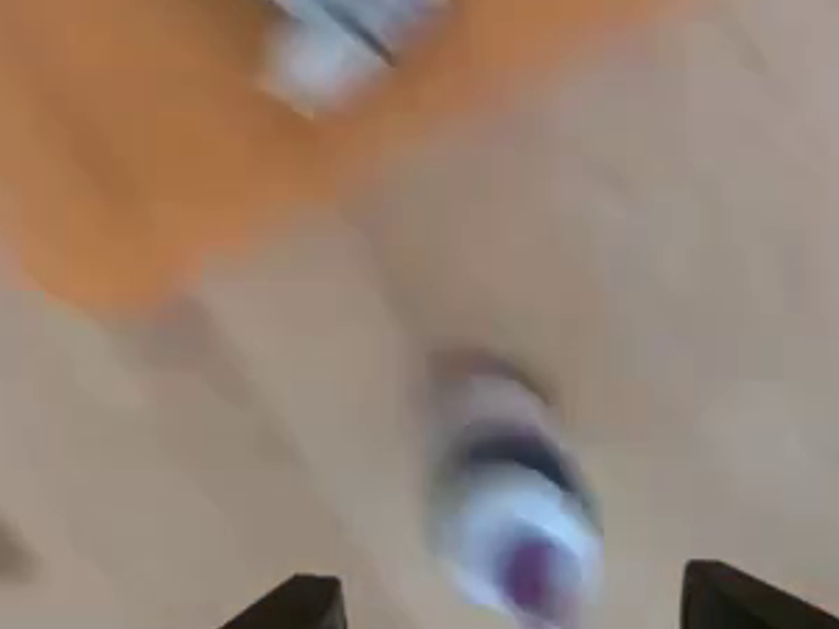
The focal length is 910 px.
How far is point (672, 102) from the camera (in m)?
0.244
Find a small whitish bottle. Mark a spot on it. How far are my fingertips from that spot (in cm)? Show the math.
Where the fingertips would meet: pixel (517, 594), depth ≈ 10.9 cm
Small whitish bottle: pixel (515, 524), depth ≈ 25.5 cm
Ahead = object depth − fingertip depth = 25.5 − 10.9 = 14.6 cm
Right of the fingertips ≈ 1.4 cm
Down from the fingertips ≈ 0.5 cm
Straight-line distance = √(ahead² + right² + down²) = √(14.6² + 1.4² + 0.5²) = 14.7 cm
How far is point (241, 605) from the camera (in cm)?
28.9
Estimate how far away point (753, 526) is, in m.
0.288
